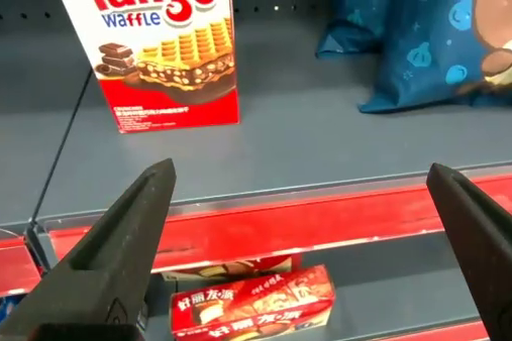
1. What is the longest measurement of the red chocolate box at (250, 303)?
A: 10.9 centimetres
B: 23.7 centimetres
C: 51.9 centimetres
B
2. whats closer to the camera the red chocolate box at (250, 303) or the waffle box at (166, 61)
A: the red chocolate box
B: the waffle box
B
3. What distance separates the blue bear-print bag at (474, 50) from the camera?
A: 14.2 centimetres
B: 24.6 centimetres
B
